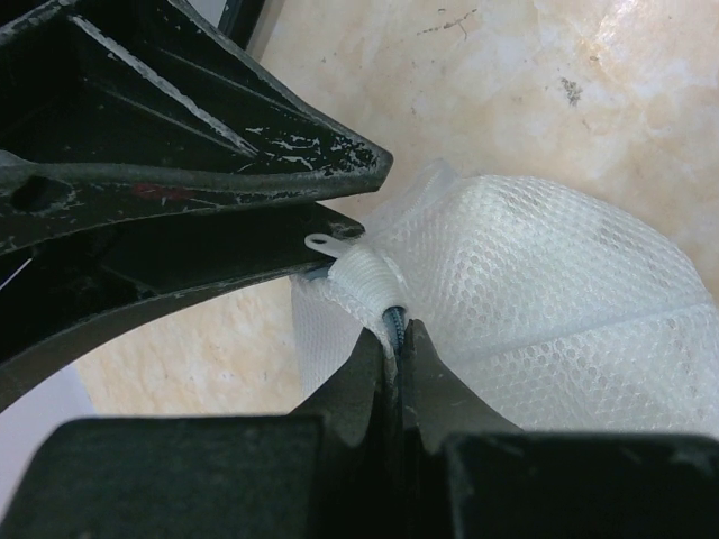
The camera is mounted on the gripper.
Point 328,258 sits 152 millimetres from the camera.
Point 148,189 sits 101 millimetres from the camera.
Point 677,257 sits 174 millimetres from the camera.
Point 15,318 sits 125 millimetres from the camera.
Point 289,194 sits 119 millimetres from the camera.
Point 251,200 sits 115 millimetres from the camera.
